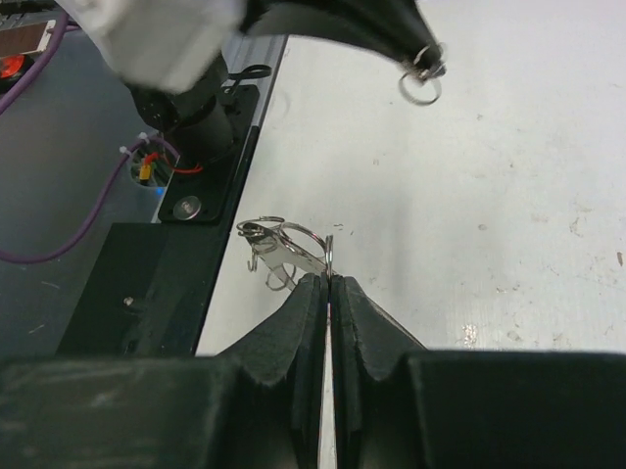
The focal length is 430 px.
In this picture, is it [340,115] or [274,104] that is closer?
[340,115]

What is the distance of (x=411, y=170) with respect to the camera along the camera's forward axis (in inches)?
16.52

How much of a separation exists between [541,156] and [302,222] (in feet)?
0.785

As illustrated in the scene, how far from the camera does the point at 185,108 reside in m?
0.398

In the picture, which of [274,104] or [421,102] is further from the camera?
[274,104]

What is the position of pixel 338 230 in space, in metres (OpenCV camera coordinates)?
(0.025, -0.004, 0.401)

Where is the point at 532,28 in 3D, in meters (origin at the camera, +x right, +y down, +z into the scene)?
(0.262, -0.246, 0.487)

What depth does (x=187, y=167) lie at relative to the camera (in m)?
0.470

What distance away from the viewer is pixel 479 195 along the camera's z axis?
1.274 feet

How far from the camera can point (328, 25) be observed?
0.633ft

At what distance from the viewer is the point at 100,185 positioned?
501 mm

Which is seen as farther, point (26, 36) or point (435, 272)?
point (26, 36)

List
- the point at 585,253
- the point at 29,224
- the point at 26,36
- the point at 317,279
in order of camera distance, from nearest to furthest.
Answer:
the point at 317,279
the point at 585,253
the point at 29,224
the point at 26,36

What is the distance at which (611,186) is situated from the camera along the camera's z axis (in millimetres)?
363

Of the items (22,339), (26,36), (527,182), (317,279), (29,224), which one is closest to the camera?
(317,279)

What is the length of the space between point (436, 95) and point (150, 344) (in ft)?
1.260

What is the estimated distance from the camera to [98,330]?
399mm

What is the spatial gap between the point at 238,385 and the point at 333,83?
20.16 inches

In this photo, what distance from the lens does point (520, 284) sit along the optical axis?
0.337 metres

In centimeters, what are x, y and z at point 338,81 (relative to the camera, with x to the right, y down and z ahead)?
(3.1, -18.5, 51.2)

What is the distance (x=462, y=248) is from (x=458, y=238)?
0.010 metres

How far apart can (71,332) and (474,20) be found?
0.570 metres

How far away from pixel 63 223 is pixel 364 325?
0.483 metres
